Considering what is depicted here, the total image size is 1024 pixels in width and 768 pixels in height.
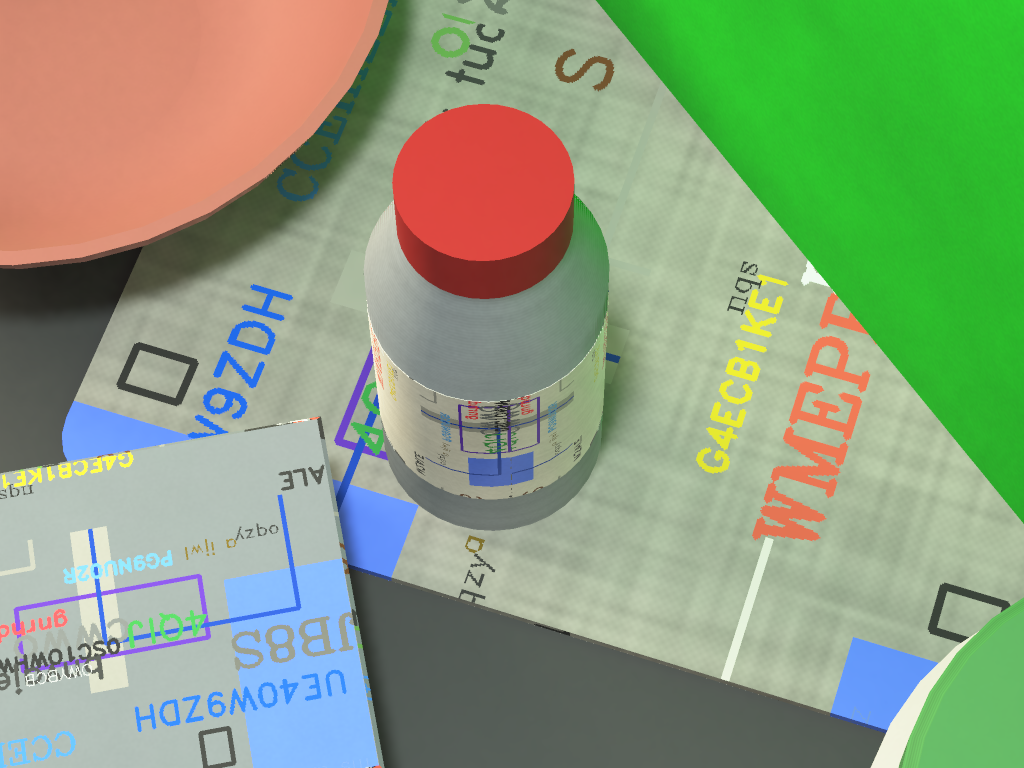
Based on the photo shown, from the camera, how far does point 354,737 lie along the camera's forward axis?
46.9 cm

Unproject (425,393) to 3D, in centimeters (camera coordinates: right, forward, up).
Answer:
(-1.5, 47.4, -0.2)

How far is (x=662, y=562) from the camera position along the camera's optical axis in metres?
0.518

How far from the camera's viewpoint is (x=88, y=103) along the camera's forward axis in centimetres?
56.1

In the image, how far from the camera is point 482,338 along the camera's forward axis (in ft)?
1.499

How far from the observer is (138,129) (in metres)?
0.558

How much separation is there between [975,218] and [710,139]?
0.101m

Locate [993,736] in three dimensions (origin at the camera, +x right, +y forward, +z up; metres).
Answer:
(0.065, 0.365, -0.047)

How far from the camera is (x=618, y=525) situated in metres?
0.522

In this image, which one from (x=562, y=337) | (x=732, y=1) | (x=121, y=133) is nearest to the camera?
(x=562, y=337)

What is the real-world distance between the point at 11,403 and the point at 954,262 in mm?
187

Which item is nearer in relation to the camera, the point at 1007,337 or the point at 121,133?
the point at 1007,337

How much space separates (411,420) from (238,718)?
0.204ft

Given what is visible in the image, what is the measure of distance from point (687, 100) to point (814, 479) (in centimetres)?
8.7

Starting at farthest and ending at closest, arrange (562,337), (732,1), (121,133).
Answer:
(121,133) > (732,1) > (562,337)

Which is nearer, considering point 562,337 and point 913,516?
point 562,337

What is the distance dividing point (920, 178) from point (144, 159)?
0.543ft

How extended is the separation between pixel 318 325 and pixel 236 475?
5.9 centimetres

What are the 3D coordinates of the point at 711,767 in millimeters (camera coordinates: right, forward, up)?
(37, 502, -71)

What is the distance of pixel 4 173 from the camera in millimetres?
553

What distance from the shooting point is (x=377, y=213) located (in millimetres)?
553

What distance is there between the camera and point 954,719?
0.366 meters
